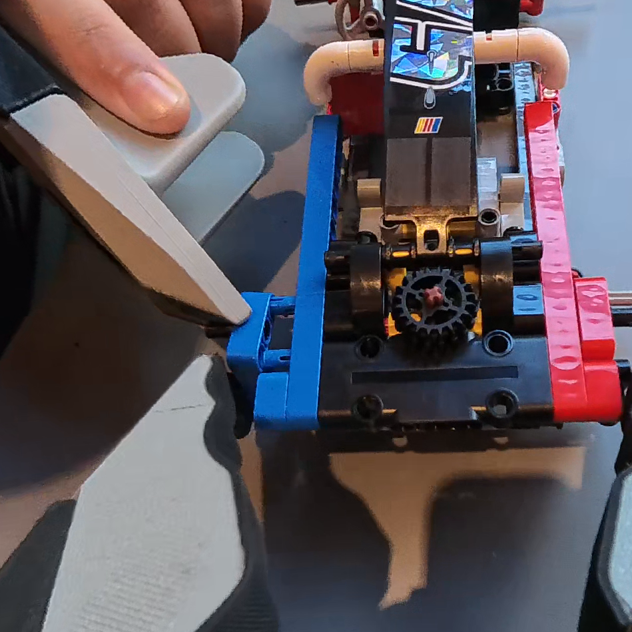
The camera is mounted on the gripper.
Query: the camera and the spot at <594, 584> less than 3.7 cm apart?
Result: Nope.
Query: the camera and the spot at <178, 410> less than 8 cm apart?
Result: Nope.
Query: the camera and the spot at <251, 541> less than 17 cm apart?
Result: Yep.
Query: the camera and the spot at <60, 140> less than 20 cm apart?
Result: Yep.
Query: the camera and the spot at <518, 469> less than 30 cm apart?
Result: Yep.
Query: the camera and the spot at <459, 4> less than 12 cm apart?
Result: Nope.
